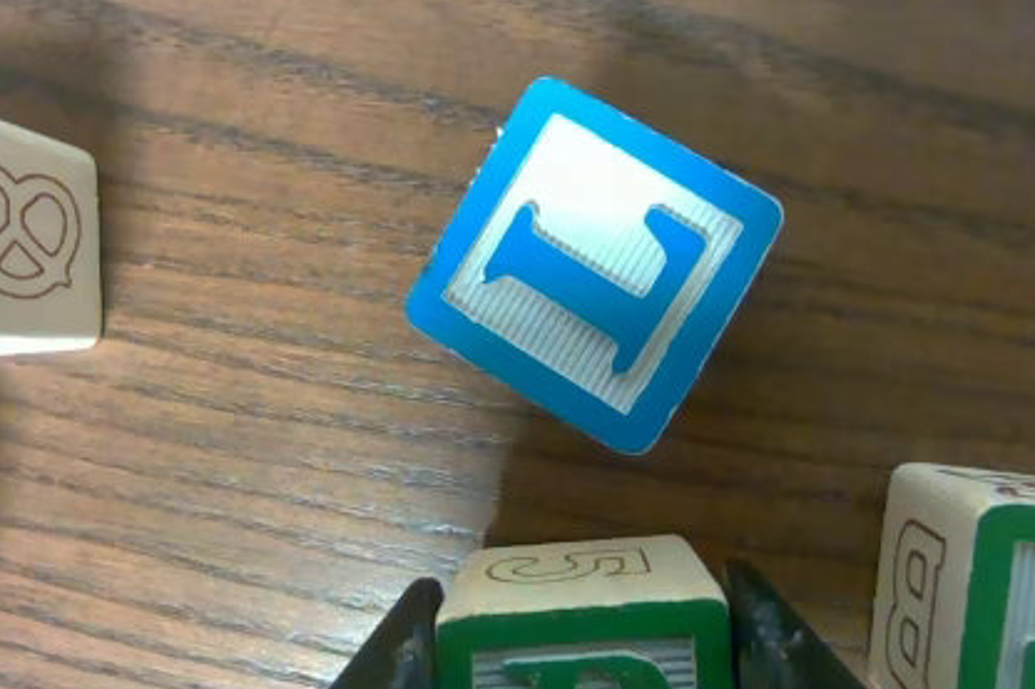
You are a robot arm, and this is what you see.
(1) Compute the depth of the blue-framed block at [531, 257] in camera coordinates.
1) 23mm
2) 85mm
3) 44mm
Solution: 2
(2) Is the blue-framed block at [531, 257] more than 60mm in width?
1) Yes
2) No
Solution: 2
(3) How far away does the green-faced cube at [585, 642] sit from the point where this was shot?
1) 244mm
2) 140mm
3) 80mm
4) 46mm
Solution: 3
